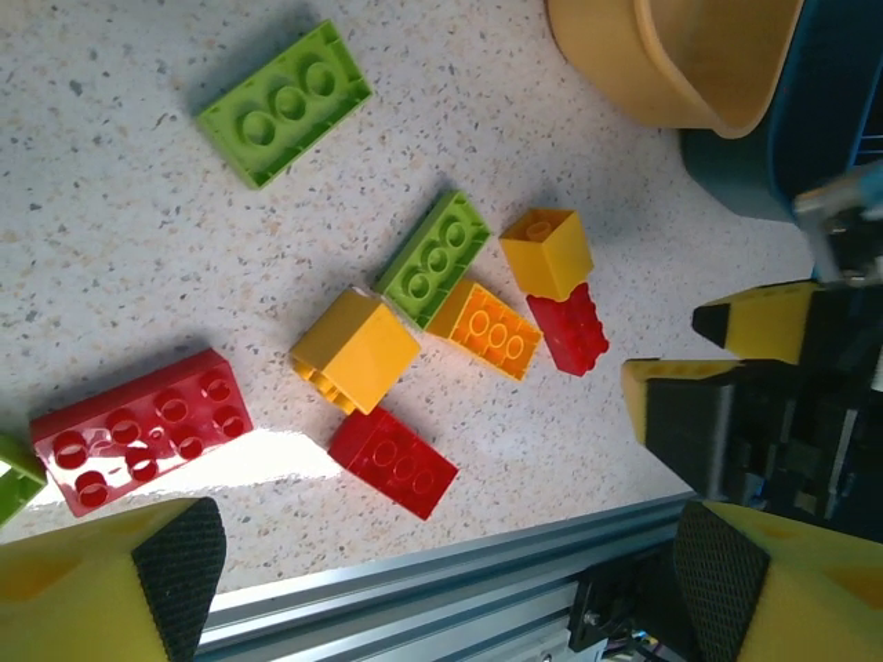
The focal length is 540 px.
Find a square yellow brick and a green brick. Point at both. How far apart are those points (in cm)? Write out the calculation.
Square yellow brick: pixel (356, 350), depth ≈ 21.7 cm
Green brick: pixel (265, 123), depth ≈ 19.7 cm
Gap across the image ≈ 9.0 cm
Depth gap = 21.7 - 19.7 = 2.0 cm
Distance = √(gap across the image² + depth gap²) = √(9.0² + 2.0²) = 9.2 cm
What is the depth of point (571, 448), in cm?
38.6
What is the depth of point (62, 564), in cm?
6.8
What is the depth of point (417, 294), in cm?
25.9
